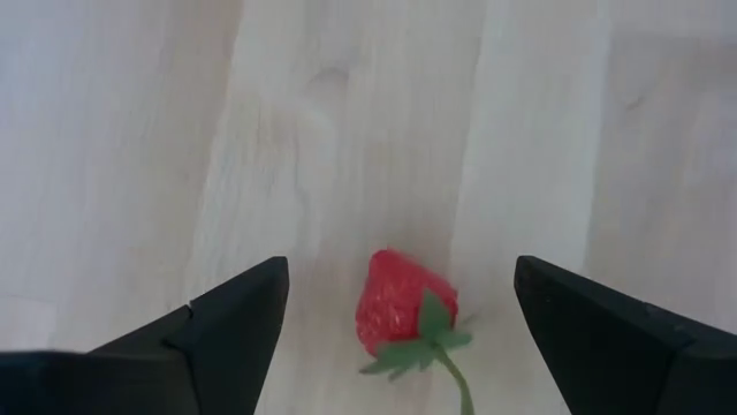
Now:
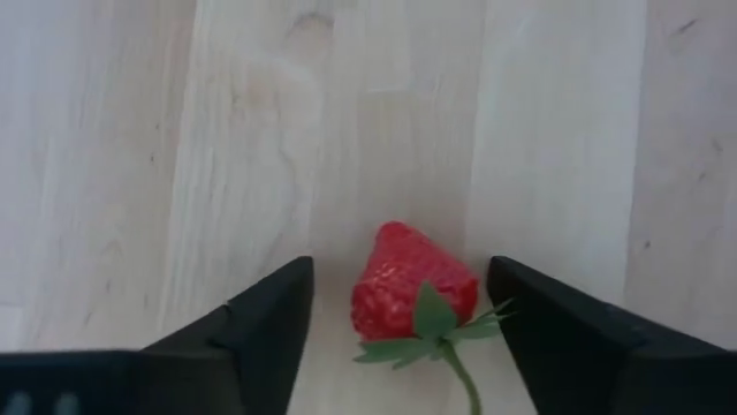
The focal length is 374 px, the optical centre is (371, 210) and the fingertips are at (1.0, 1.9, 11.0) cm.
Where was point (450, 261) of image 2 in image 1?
[432, 280]
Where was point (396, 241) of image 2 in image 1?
[390, 265]
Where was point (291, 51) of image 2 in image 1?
[312, 98]
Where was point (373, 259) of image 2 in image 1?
[372, 281]
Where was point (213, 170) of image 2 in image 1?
[237, 197]
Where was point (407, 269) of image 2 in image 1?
[401, 286]
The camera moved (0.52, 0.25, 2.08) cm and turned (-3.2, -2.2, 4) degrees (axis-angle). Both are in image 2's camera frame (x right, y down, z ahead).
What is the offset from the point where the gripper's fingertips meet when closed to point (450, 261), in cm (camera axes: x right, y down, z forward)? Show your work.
Same point in image 1: (432, 280)
Lens distortion: small
With the camera's turn undone = (432, 280) rotated by (3.2, 2.2, -4) degrees = (450, 254)
Parallax in y = 254 - 261 = -7 px, too small to triangulate
Depth by eye ~ 9.6 cm
Right of the camera = (x - centre x) * depth / focal length = (450 - 371) * 9.6 / 374 = 2.0 cm
Down from the camera = (y - centre y) * depth / focal length = (261 - 210) * 9.6 / 374 = 1.3 cm
Offset = (right, down, depth) - fingertips = (2.0, 1.3, 9.6) - (1.0, 1.9, 11.0) = (1.0, -0.6, -1.4) cm
Is that point where the fingertips would close? maybe
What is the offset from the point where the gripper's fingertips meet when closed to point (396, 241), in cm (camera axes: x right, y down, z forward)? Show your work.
Same point in image 1: (390, 265)
Lens distortion: small
With the camera's turn undone = (390, 265) rotated by (3.2, 2.2, -4) degrees = (407, 242)
Parallax in x = 407 - 396 = 11 px
Pixels from centre = 407 - 371 = 36 px
Depth = (focal length * move right - pixels from centre * move ahead) / parallax = (374 * 0.52 - 36 * 2.08) / 11 = (194.48 - 74.88) / 11 = 119.6 / 11 = 10.9 cm
Right of the camera = (x - centre x) * depth / focal length = (396 - 371) * 10.9 / 374 = 0.7 cm
Down from the camera = (y - centre y) * depth / focal length = (241 - 210) * 10.9 / 374 = 0.9 cm
Offset = (right, down, depth) - fingertips = (0.7, 0.9, 10.9) - (1.0, 1.9, 11.0) = (-0.3, -1.0, -0.1) cm
Is that point where the fingertips would close? maybe
